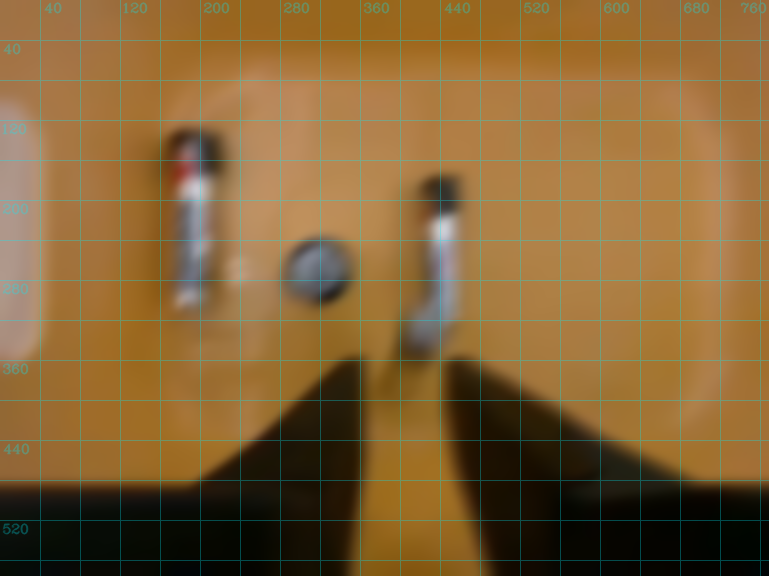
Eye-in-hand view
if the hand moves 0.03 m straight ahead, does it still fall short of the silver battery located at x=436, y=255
Yes.
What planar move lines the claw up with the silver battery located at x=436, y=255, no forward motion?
You'd go 0.013 m right and 0.013 m up.
